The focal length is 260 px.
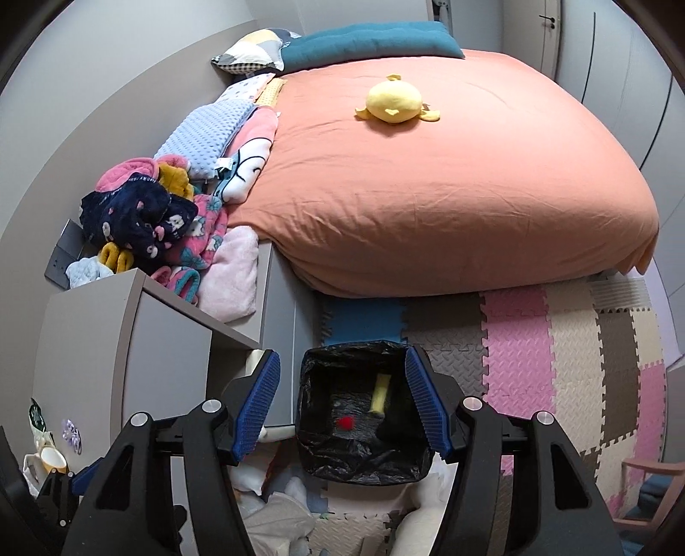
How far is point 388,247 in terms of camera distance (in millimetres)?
649

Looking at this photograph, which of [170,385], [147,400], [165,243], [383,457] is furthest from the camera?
[383,457]

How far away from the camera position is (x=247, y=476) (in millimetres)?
590

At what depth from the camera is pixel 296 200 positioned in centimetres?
62.7

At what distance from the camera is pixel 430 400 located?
3.26 inches

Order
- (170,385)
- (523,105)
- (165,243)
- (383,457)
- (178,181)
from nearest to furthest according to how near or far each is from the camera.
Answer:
(170,385)
(165,243)
(178,181)
(383,457)
(523,105)

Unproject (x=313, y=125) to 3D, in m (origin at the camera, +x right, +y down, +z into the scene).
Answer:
(-0.100, -0.564, 0.784)

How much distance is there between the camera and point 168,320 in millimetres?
292

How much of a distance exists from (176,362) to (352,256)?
0.49 metres

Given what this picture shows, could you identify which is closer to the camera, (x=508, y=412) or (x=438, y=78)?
(x=508, y=412)

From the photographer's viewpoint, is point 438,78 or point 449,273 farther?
point 438,78

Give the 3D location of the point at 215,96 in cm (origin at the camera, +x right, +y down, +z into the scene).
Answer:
(-70.5, -106.0, 104.7)

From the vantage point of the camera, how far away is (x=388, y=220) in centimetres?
59.9

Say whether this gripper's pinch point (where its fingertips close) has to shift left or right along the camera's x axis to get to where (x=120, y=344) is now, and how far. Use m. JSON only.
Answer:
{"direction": "left", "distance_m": 0.242}

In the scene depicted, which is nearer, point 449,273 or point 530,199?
point 530,199

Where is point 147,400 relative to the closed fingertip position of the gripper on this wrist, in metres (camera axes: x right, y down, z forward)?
(-0.232, 0.097, 0.097)

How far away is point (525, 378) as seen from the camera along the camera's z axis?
28.27 inches

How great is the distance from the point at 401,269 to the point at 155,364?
2.078 feet

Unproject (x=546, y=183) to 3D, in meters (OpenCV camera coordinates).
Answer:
(0.567, -0.289, 0.524)

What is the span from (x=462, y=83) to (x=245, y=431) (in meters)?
1.31

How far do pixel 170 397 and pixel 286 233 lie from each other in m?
0.47

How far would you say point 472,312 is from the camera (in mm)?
867

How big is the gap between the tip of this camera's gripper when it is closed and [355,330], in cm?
82.0

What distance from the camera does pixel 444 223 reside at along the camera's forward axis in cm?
58.7

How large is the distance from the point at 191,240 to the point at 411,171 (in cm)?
55.5

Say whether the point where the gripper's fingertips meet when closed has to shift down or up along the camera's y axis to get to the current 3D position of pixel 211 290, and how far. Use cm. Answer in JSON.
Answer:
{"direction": "up", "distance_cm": 3.1}

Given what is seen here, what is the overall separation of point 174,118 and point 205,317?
3.317ft
